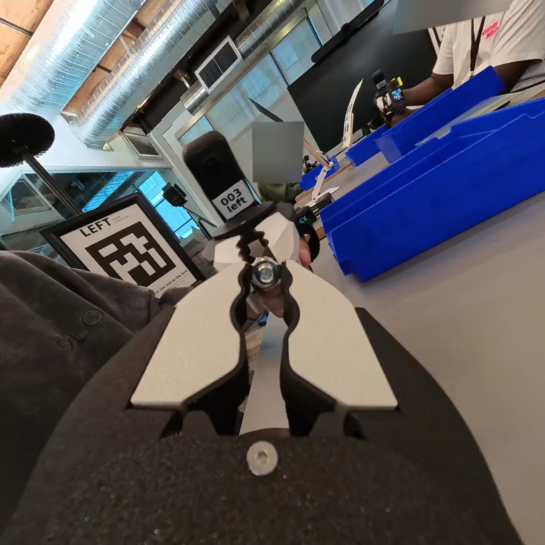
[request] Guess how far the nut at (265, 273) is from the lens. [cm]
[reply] About 13.2 cm.
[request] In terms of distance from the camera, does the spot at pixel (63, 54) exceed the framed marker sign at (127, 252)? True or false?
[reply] True
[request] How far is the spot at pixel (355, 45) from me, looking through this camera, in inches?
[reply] I'd estimate 127.8 in.
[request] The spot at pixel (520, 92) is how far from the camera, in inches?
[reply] It's 25.3 in away.
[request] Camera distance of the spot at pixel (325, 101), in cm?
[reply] Roughly 347.4 cm from the viewpoint.
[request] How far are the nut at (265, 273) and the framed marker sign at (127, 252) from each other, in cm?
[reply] Roughly 61.9 cm in a straight line.
